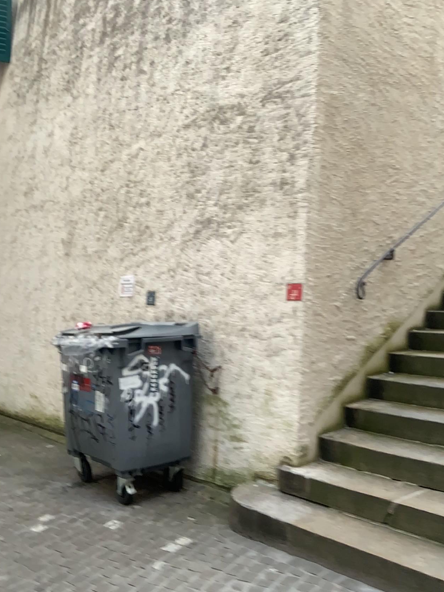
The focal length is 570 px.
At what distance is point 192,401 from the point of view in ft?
15.3

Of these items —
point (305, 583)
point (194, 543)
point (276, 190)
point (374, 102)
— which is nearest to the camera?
point (305, 583)

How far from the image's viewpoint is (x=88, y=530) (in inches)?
148

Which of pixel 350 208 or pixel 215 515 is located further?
pixel 350 208

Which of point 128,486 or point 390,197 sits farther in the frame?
point 390,197

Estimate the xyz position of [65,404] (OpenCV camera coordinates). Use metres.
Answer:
(-1.31, 0.90, 4.79)

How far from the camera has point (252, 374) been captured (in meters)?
4.24

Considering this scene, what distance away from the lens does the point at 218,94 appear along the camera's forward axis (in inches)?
190

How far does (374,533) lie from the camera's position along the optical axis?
125 inches

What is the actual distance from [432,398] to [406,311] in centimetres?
97

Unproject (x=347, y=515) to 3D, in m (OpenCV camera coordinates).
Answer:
(0.76, 1.32, 3.46)

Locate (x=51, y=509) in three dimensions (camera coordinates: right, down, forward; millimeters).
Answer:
(-1235, 1552, 4170)

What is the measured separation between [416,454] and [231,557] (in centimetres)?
129

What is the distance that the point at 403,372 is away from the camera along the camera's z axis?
4573 millimetres

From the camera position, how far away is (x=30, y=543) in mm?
3613

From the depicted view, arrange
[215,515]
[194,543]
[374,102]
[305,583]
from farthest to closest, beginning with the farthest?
[374,102] → [215,515] → [194,543] → [305,583]

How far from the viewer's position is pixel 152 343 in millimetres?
4278

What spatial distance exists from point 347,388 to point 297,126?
6.50 feet

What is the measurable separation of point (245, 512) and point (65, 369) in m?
1.96

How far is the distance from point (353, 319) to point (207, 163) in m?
1.80

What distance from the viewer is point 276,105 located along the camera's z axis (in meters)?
4.27

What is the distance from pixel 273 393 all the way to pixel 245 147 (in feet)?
6.38

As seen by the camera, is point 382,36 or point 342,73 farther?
point 382,36
